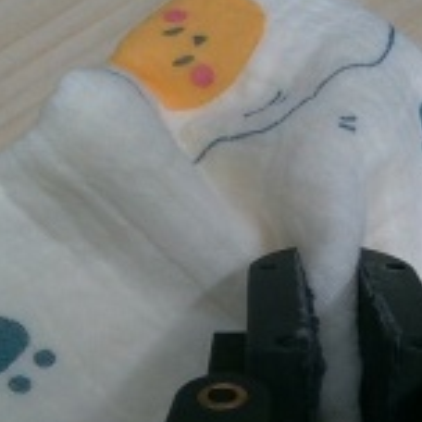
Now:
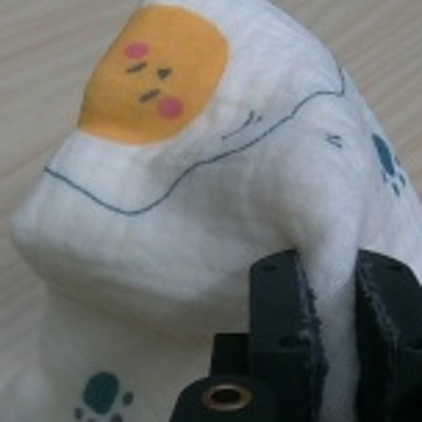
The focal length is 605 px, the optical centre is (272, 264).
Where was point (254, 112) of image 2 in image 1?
moved
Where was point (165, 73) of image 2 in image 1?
moved
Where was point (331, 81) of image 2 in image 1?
moved
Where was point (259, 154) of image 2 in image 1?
moved
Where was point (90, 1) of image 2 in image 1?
out of view
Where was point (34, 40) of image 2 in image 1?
out of view
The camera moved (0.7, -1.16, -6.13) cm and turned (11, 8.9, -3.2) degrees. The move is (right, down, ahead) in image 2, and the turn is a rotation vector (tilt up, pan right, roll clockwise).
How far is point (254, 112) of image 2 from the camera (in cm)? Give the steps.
Same point in image 1: it moved, so can't triangulate
Depth by eye ~ 10.6 cm
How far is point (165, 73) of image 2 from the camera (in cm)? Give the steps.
Same point in image 1: it moved, so can't triangulate
Depth by eye ~ 11.8 cm
